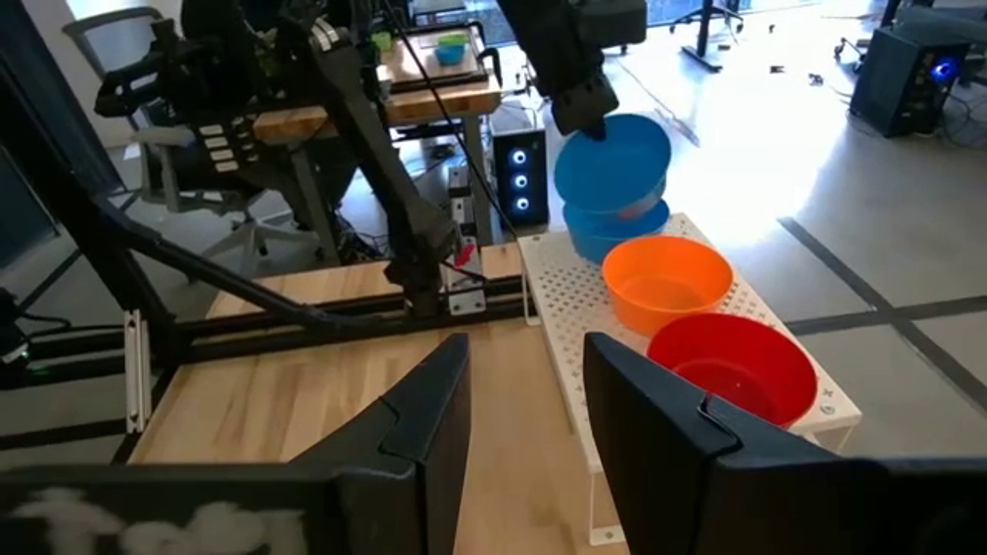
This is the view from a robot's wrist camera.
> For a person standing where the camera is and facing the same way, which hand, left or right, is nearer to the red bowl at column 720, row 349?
right
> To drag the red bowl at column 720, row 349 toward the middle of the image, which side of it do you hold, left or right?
left
